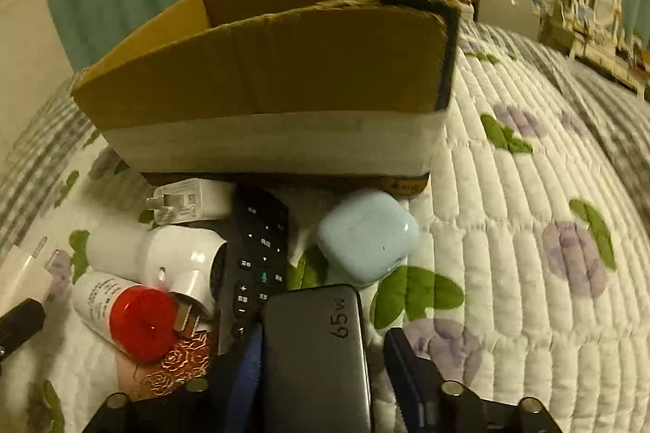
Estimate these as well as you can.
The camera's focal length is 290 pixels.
[request] What's the light blue case's width? [centimetres] Digits only.
[reply] 4.5
[request] So how far is the light blue case at (368, 234) from the red cap at (142, 315)? [centimetres] Digits only.
[reply] 11.3
